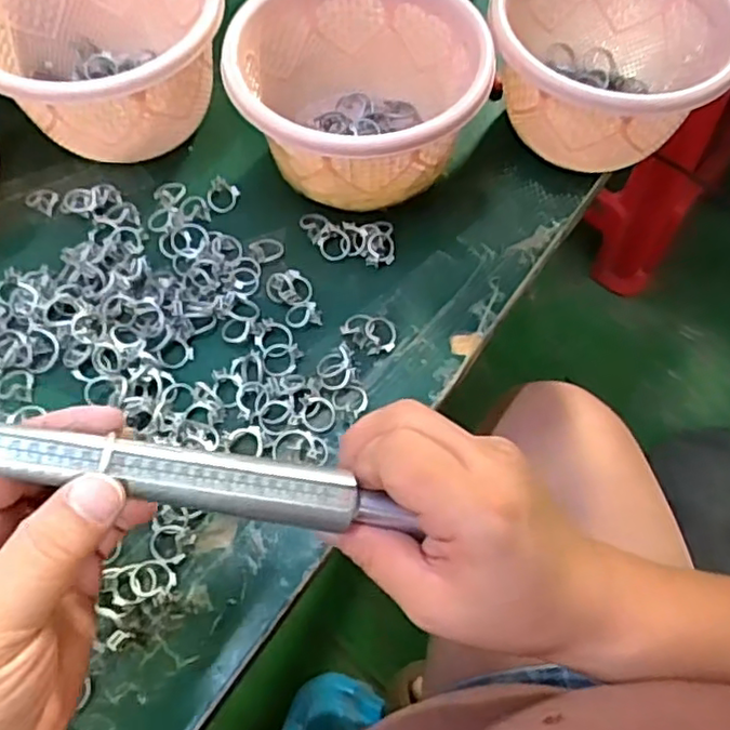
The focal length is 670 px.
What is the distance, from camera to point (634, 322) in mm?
1197

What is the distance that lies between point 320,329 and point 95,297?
0.13 m

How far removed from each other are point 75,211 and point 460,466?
31.3cm

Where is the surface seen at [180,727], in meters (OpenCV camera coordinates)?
(-0.081, 0.160, 0.307)

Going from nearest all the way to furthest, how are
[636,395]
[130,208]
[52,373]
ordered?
[52,373] < [130,208] < [636,395]

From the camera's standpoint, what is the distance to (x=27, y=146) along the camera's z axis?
444 mm

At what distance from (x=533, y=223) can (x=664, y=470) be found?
0.88m

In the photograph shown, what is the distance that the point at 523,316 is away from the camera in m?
1.23

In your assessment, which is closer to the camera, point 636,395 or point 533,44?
point 533,44

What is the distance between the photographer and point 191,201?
0.43m

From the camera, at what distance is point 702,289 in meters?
1.19

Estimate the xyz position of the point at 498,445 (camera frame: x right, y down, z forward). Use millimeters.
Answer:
(52, 31, 259)

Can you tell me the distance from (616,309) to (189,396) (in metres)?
1.01

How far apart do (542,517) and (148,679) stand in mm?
196

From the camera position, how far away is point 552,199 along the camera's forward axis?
429 millimetres

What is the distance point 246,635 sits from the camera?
0.32 meters

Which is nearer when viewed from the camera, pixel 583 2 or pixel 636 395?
pixel 583 2

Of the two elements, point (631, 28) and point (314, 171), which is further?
point (631, 28)

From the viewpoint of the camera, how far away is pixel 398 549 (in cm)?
25.7

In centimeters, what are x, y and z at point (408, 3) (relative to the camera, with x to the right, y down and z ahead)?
(2.7, -22.3, 40.8)

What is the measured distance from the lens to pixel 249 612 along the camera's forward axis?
1.071 feet

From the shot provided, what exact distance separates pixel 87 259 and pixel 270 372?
0.13 metres

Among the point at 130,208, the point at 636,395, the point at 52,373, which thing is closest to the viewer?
the point at 52,373
